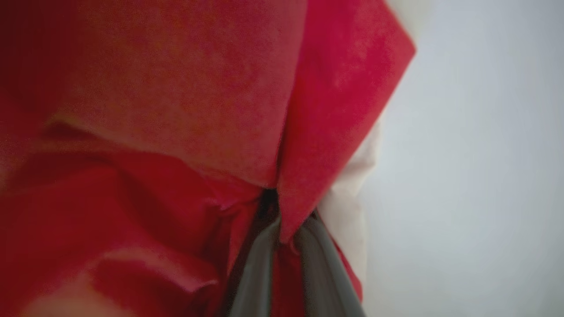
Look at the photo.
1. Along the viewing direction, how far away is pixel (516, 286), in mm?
Approximately 190 mm
